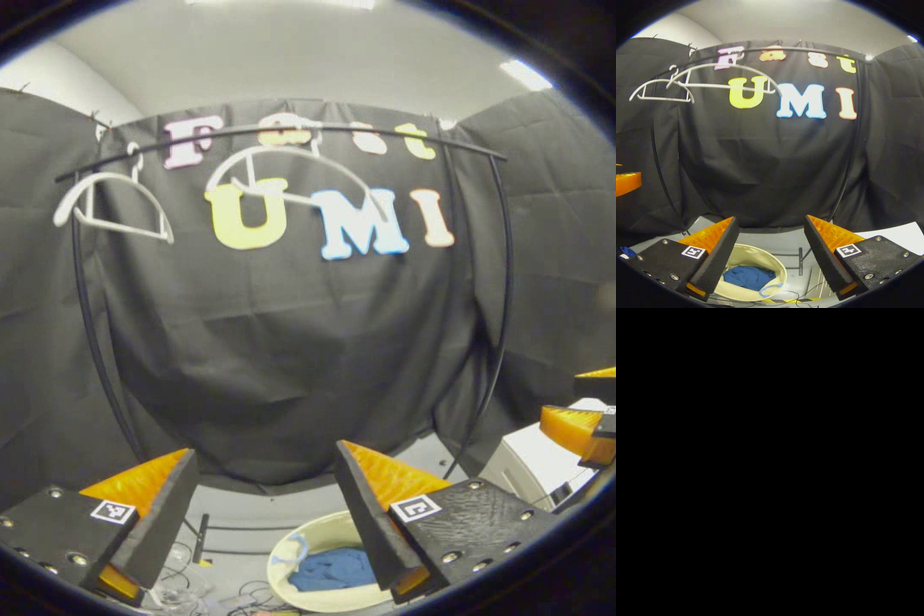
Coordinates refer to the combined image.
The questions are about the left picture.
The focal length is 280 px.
Seen from the camera, the spot at pixel (235, 204) lies at a depth of 38.3 in.
Seen from the camera, the black rail located at (274, 130) lies at a depth of 14.8 in.
Measured from the camera, the farther of the spot at pixel (369, 152) and the spot at pixel (432, 404) is the spot at pixel (432, 404).
The distance from the camera to the spot at pixel (221, 233) is 38.3 in.
The distance from the camera to the spot at pixel (118, 206) is 34.1 in.
